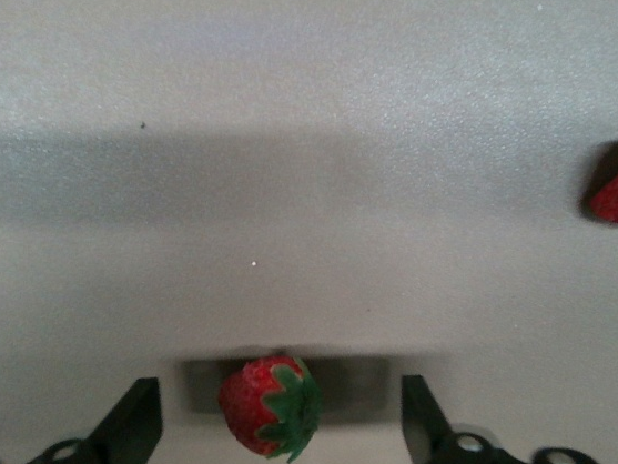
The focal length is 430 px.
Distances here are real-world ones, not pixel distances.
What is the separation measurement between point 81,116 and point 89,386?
9.6cm

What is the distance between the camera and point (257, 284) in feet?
0.486

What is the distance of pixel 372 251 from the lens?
14.6 centimetres

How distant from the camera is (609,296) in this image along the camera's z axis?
15.1cm

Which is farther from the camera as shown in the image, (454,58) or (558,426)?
(558,426)

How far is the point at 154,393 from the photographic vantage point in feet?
0.474

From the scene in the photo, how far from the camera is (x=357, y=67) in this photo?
0.437ft

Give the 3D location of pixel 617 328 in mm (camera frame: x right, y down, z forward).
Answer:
(111, 35, 153)

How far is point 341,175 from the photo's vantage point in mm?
141

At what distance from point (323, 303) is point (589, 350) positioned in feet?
0.325

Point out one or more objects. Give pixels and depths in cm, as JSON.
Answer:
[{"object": "strawberry", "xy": [269, 407], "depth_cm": 13.8}]

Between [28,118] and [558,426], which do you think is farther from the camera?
[558,426]

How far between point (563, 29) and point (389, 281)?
9.6 cm

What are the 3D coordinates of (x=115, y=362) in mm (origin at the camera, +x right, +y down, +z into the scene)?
(-69, 47, 154)

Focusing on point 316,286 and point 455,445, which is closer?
point 455,445

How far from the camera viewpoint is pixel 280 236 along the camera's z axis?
145mm

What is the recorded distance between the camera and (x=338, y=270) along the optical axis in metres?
0.147

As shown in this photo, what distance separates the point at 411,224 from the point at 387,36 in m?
0.060
